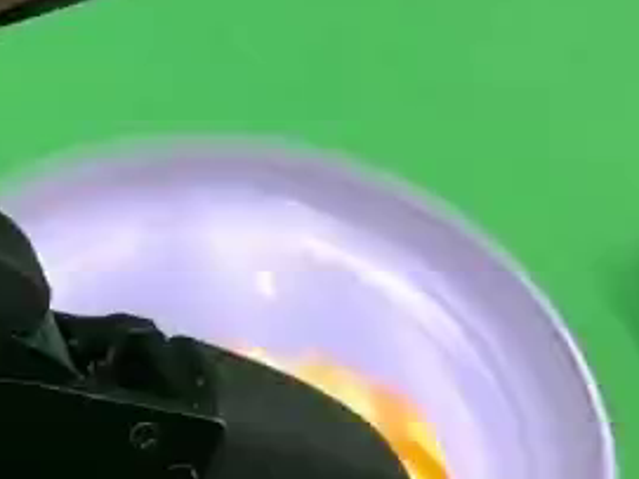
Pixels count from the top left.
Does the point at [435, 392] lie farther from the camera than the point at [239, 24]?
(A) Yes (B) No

B

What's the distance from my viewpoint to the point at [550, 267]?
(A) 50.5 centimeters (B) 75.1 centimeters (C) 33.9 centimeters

C

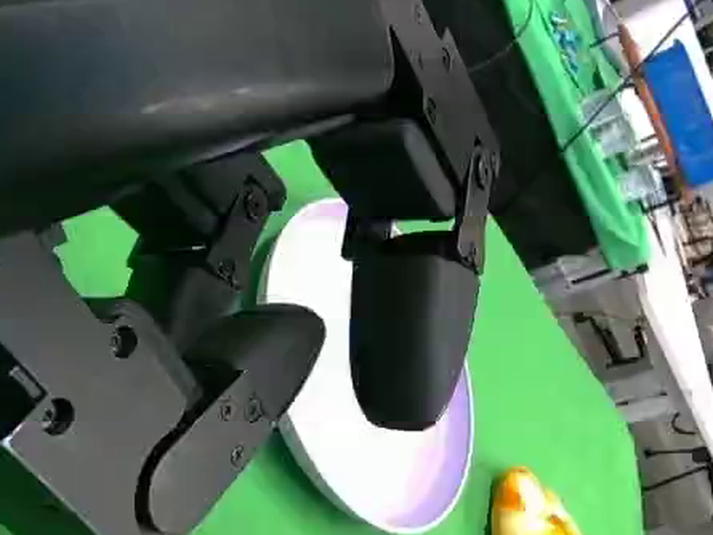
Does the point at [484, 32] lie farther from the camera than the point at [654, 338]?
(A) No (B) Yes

A

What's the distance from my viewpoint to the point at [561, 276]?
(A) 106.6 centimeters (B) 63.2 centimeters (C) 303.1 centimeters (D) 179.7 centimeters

A

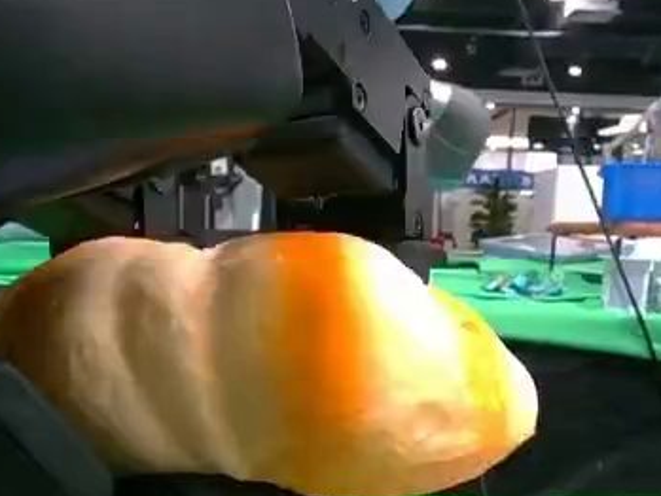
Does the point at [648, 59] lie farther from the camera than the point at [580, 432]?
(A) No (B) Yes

B

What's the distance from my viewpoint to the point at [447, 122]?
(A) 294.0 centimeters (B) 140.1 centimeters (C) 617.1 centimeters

B

